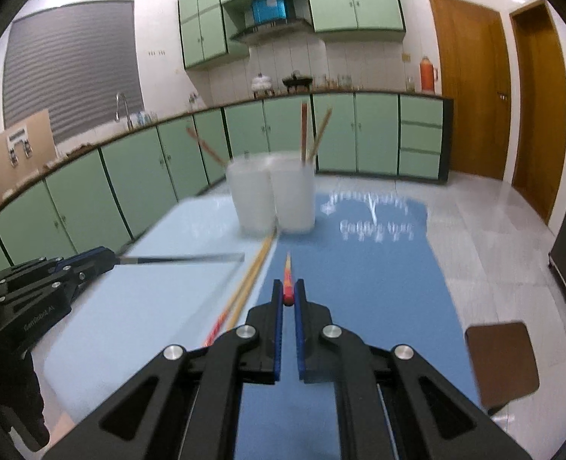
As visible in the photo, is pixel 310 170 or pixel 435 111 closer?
pixel 310 170

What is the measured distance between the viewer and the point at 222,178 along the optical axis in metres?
2.305

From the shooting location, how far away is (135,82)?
1572 mm

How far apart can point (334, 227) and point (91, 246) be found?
59.18 inches

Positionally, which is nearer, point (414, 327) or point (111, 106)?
point (414, 327)

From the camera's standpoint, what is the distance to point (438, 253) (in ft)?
3.319

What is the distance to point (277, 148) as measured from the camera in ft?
7.017

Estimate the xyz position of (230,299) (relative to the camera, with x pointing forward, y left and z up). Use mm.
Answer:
(295, 70, -93)

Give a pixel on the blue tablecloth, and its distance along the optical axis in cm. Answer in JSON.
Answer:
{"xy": [381, 285], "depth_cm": 28.0}

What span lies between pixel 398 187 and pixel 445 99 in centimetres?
87.7

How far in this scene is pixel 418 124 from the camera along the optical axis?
149.8 centimetres

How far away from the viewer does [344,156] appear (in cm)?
192.9

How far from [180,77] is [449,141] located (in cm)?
282.7

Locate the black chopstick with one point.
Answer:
[181,259]

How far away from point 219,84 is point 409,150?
2366 mm

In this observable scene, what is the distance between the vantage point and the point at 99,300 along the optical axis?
0.300 m

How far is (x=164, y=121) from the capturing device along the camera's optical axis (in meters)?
1.485

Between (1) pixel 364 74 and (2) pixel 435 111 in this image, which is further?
(1) pixel 364 74

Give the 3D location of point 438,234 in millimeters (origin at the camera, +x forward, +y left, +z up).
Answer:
(1139, -913, -29)
